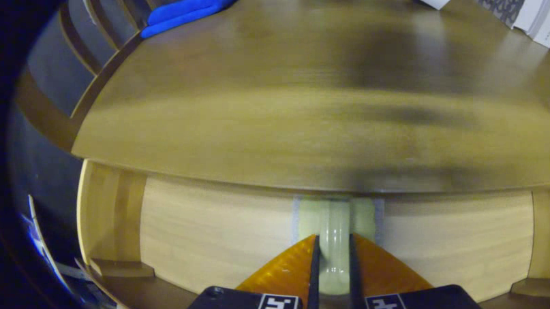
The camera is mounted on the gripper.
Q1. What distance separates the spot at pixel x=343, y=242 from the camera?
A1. I'd estimate 12.6 centimeters.

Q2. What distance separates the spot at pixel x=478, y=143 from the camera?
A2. I'd estimate 6.8 centimeters.

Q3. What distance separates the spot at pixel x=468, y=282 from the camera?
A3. I'd estimate 11.2 centimeters.

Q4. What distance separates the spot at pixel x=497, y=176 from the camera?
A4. I'd estimate 6.0 centimeters.

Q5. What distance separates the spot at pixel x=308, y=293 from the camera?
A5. I'd estimate 7.2 centimeters.

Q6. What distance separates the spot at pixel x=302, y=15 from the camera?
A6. I'd estimate 14.6 centimeters.

